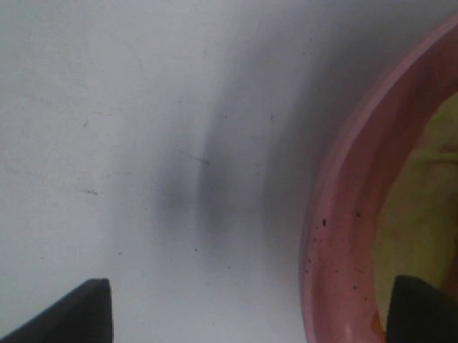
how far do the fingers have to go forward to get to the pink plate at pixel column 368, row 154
about 6.0 cm

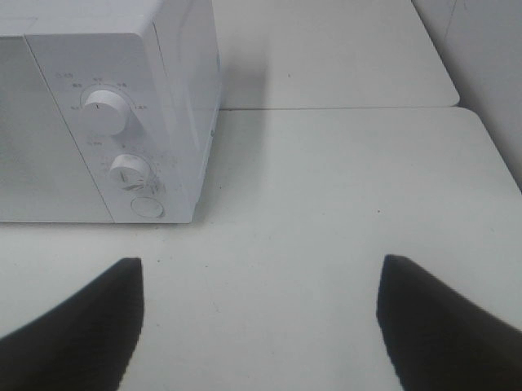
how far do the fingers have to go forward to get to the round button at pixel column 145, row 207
about 31.9 cm

